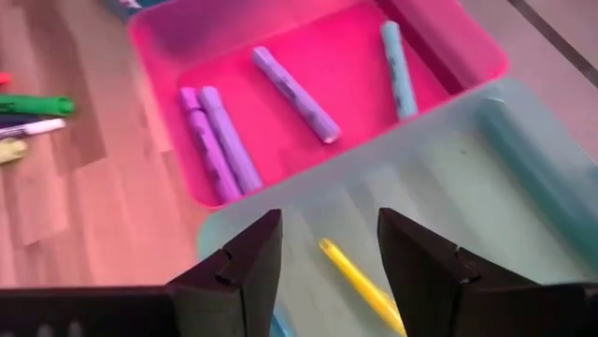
Distance from the fingertips to the green marker at [57, 107]: 30.5 centimeters.
Distance from the fingertips to the yellow marker at [383, 304]: 14.3 centimeters.
Distance from the fingertips to the blue marker at [405, 102]: 19.3 centimeters.
